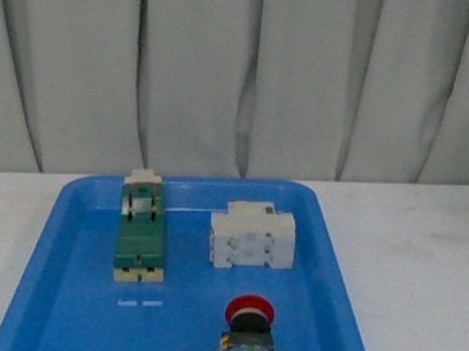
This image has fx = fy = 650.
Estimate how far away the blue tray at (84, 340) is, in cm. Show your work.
Actual span ≈ 26.1 cm
Edges: (16, 289), (346, 297)
Span in pixels = √((346 - 16)² + (297 - 289)²) = 330 px
Distance from the camera = focal length × actual span / span in pixels = 650 × 26.1 / 330 = 51.4 cm
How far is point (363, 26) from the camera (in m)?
0.649
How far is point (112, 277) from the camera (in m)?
0.576
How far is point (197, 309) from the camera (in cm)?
53.7
